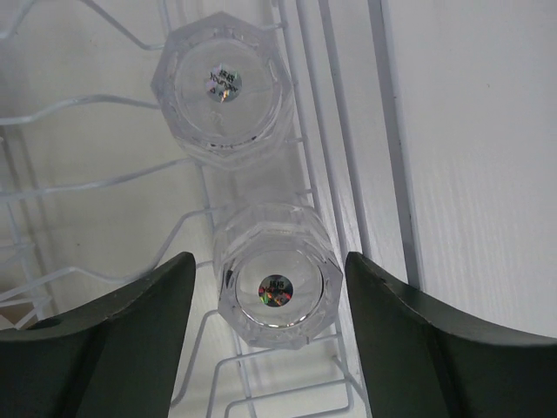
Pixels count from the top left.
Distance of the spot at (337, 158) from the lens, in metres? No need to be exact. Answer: 0.21m
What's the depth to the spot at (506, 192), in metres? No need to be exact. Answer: 0.22m
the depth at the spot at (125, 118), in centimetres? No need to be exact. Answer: 21cm
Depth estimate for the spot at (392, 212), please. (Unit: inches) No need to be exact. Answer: 9in
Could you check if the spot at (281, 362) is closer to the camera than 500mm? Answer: yes
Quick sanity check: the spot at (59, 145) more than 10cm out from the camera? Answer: yes
